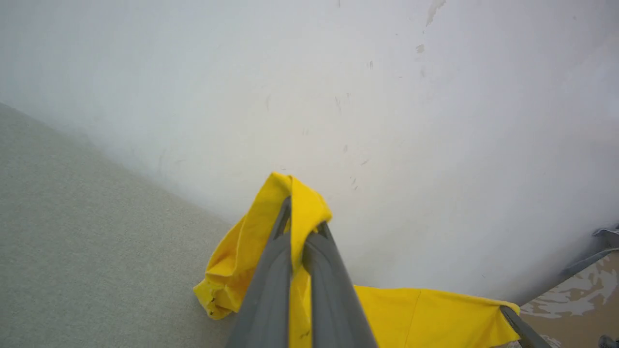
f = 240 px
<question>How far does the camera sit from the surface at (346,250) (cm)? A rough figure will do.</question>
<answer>70 cm</answer>
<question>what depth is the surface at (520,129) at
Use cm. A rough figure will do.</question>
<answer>56 cm</answer>
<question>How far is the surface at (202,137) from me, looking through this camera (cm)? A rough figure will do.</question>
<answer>52 cm</answer>
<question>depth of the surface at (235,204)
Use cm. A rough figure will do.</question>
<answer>61 cm</answer>
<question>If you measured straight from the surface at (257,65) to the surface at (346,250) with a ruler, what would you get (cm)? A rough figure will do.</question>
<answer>54 cm</answer>
